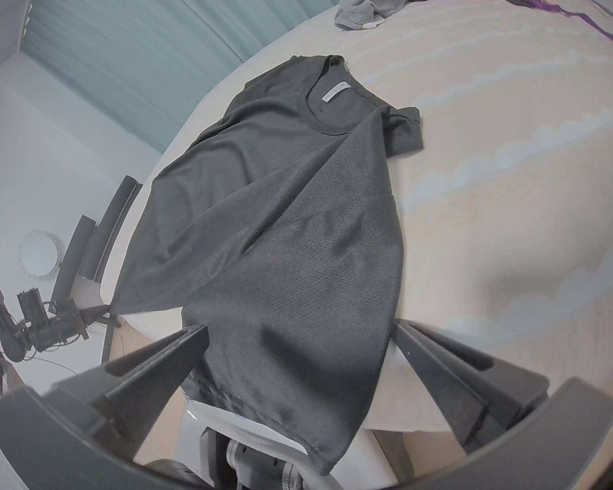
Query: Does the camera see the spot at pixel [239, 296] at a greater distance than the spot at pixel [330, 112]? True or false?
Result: false
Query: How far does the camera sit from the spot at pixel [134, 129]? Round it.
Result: 162cm
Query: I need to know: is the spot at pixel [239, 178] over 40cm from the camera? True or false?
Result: false
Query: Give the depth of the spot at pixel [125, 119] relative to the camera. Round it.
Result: 145cm
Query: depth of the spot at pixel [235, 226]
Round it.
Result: 17cm
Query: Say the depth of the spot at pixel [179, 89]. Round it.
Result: 128cm
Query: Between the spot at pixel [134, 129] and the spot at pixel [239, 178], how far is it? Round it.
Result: 273cm
